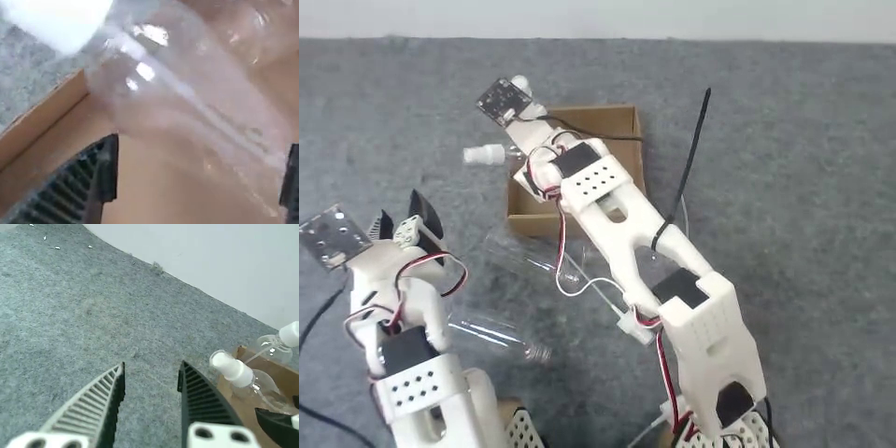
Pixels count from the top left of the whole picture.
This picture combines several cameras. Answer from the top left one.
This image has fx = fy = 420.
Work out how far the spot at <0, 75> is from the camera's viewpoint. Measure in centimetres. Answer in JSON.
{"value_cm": 19}
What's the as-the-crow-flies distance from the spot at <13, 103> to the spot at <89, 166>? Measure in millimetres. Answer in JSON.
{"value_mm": 83}
